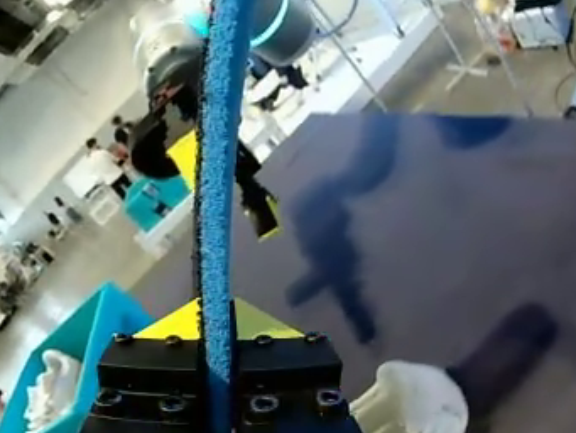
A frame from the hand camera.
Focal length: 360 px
The 3D distance between point (421, 227) and the insole at pixel (239, 54) comes to 408 millimeters.
From where the picture was taken, the shoe at pixel (418, 418) is about 169 millimeters away.
In terms of distance to the camera, between point (88, 269) and the insole at pixel (239, 54) the larger belongs to point (88, 269).
Of point (164, 166) and point (353, 190), the more remote from the camera is point (353, 190).
Of point (110, 29) and point (421, 227), the camera is farther from point (110, 29).
In this photo, of point (303, 305) and point (7, 70), the more distant one is point (7, 70).
